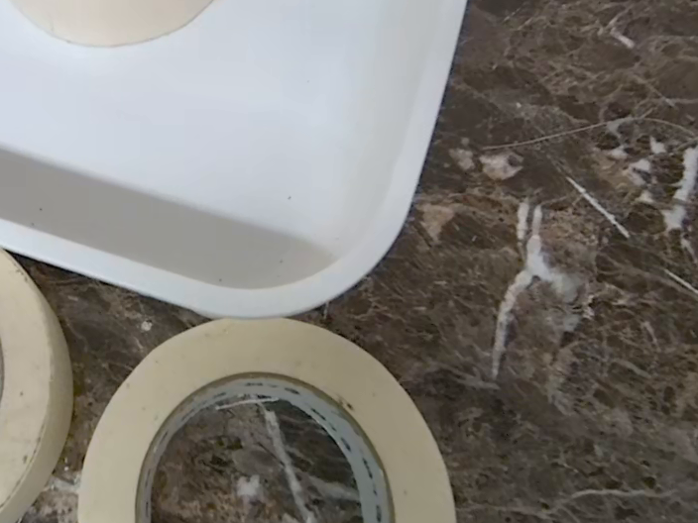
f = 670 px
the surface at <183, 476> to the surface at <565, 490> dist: 5.3 inches
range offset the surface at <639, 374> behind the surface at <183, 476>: 1.9 inches
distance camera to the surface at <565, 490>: 10.7 inches
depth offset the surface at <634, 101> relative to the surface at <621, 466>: 2.0 inches
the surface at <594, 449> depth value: 10.9 inches
